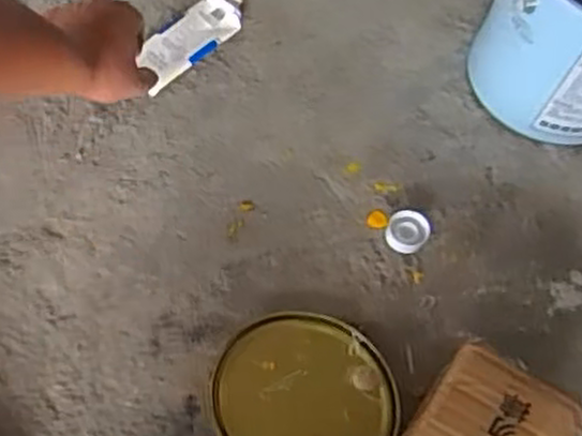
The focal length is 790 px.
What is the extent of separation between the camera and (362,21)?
2.701 ft

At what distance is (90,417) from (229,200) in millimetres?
223

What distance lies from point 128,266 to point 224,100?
190 millimetres

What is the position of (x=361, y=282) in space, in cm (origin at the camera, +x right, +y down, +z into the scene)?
(5.6, 5.5, 68.8)

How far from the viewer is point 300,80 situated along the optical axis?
2.548 feet

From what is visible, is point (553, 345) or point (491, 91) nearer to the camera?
point (553, 345)

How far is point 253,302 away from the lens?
66.6 centimetres

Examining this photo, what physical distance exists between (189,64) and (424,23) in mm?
244

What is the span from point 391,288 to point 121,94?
27.7 centimetres

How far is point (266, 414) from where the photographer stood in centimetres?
62.1

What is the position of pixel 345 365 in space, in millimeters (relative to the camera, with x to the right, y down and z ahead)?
(40, 117, 639)

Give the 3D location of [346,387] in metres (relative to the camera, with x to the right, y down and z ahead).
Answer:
(0.041, 0.132, 0.631)

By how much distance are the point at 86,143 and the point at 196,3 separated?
19.0cm

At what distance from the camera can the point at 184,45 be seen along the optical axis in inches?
30.32

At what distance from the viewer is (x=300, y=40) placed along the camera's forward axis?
2.631 ft

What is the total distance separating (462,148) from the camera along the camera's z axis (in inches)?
30.19

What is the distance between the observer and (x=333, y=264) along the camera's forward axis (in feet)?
2.273

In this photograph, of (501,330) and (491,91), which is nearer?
(501,330)

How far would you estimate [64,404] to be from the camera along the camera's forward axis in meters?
0.609

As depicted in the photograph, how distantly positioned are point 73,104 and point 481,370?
0.427 metres
